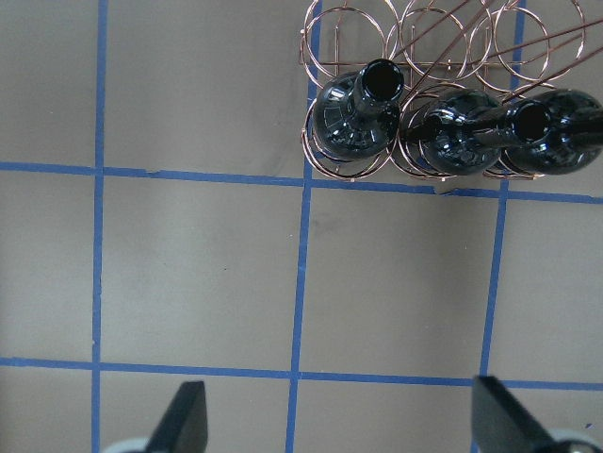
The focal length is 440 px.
the bottle mouths seen at (381,81) side relative to gripper (left/right) - Right.
the bottle mouths seen at (381,81) up/down offset (gripper frame) - Up: 137 mm.
axial distance tip to the bottle mouths seen at (381,81) - 118 mm.
